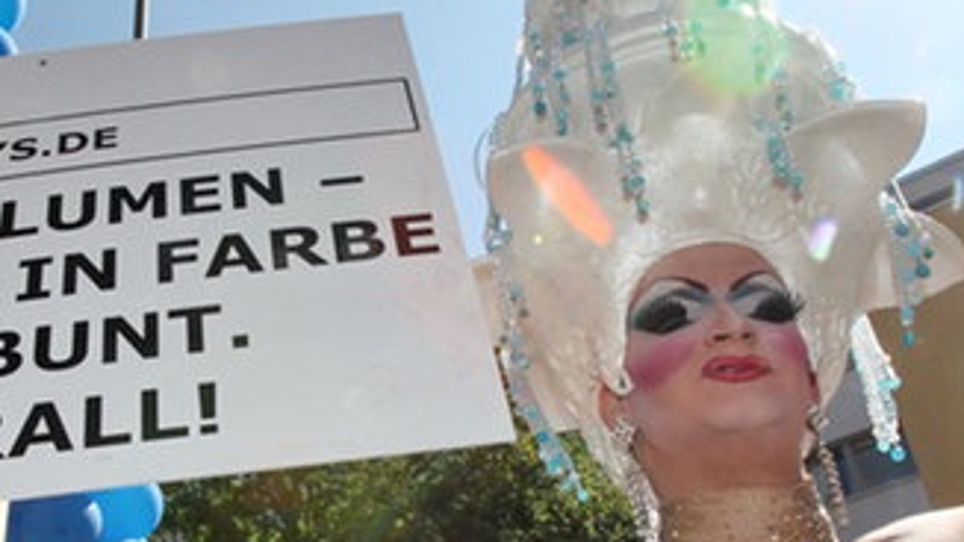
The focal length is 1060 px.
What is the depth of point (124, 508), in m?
4.258
